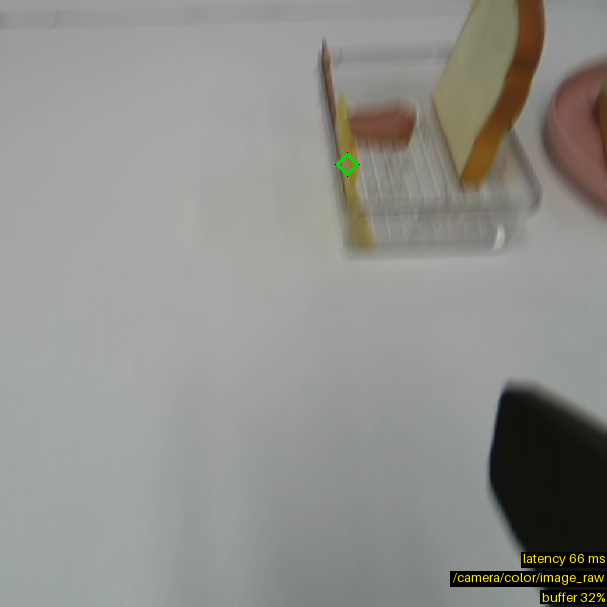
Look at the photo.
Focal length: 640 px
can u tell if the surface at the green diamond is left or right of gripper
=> Right.
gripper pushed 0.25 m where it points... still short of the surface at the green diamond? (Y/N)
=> Y.
